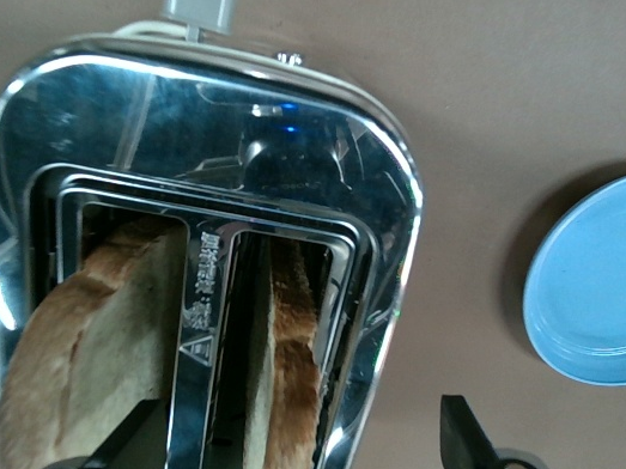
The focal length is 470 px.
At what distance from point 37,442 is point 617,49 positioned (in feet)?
1.281

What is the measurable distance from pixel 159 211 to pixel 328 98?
0.068 m

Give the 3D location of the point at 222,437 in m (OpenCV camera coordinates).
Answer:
(-0.043, 0.096, 0.222)

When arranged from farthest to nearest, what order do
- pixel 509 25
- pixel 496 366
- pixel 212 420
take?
pixel 496 366 > pixel 509 25 > pixel 212 420

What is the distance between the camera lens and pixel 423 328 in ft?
1.301

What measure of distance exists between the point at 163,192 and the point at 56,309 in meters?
0.049

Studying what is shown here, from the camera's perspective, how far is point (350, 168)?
15.4 centimetres

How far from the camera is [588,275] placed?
0.372m

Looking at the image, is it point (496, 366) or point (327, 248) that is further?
point (496, 366)

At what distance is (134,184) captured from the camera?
0.513 ft

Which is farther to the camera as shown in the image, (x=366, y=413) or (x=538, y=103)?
(x=538, y=103)

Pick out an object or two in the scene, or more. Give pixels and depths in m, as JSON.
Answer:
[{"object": "blue plate", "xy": [625, 280], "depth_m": 0.375}]

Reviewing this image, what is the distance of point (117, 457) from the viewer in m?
0.120

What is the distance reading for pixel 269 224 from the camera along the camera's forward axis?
0.162 metres

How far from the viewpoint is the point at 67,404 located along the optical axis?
14.6 cm

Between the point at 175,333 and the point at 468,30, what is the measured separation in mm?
265

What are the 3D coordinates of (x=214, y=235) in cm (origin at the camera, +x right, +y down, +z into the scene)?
(-3.4, 0.0, 16.4)

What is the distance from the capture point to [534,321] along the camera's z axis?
14.90 inches
